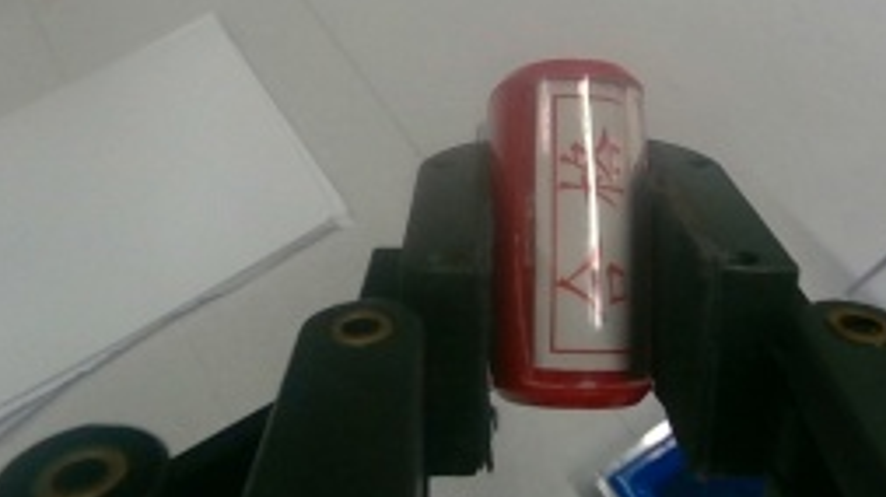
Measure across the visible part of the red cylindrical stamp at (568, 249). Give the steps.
Real size ~ 4.4 cm
Edges: (563, 60), (573, 403)
Size in pixels = sqrt((573 - 563)**2 + (403 - 60)**2) = 343 px
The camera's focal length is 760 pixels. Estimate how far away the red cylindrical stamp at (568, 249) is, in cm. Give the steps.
Distance from the camera = focal length * real size / size in pixels = 760 * 4.4 / 343 = 9.7 cm
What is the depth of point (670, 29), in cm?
28.1
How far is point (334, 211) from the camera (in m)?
0.245
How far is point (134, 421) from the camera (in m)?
0.216
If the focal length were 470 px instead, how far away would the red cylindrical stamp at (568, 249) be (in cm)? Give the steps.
Distance from the camera = focal length * real size / size in pixels = 470 * 4.4 / 343 = 6.0 cm
